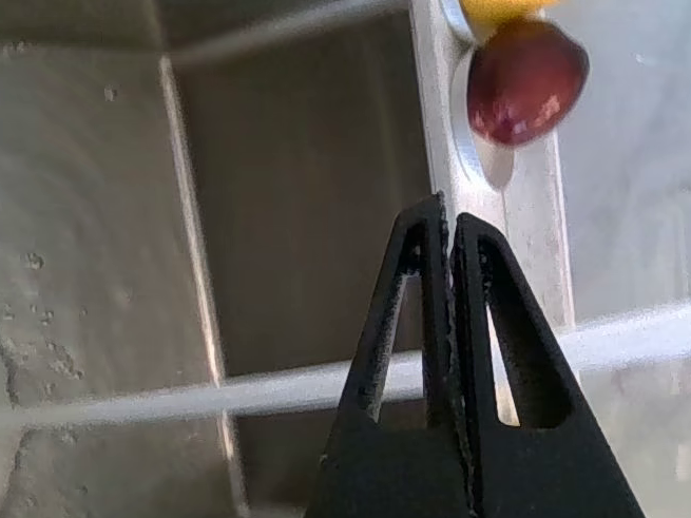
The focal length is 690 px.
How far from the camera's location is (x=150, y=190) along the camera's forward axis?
21.36 inches

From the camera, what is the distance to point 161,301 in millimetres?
545

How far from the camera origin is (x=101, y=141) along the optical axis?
0.503 m

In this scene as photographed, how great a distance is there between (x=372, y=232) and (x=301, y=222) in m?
0.061

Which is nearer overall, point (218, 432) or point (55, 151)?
point (55, 151)

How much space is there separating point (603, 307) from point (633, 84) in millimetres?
178

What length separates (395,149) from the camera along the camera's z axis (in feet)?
1.620

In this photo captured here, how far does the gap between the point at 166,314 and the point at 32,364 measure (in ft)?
0.393

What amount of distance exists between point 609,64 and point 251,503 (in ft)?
1.526

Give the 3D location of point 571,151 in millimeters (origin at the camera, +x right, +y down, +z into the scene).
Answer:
(184, -87, 553)

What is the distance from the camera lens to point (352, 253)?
0.517m

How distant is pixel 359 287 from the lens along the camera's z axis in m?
0.519

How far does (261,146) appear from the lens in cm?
54.0

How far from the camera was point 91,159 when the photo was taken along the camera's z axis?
493mm

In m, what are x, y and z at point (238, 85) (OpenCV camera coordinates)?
(-0.082, -0.134, 0.540)

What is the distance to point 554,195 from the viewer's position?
0.563m

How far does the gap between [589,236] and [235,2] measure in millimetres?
326

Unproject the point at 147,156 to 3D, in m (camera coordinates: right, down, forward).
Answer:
(-0.153, -0.079, 0.540)

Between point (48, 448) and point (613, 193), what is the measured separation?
17.72 inches
